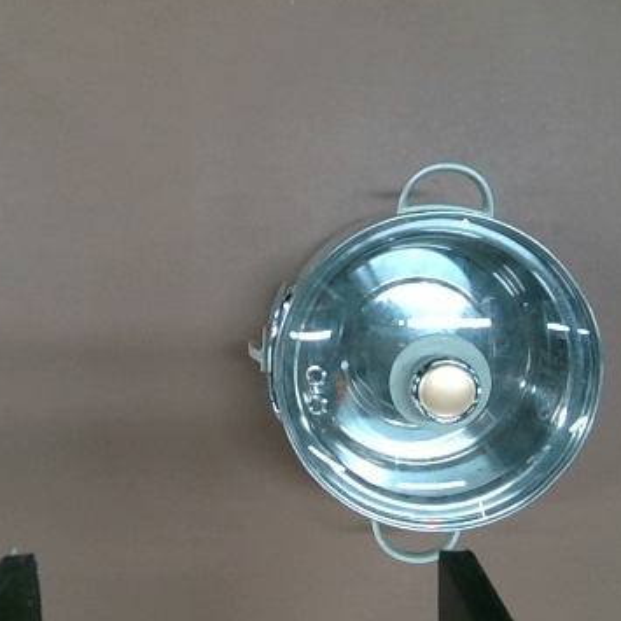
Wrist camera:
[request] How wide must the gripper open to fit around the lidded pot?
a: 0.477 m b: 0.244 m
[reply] b
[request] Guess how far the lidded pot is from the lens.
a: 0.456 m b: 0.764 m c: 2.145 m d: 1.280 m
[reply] a
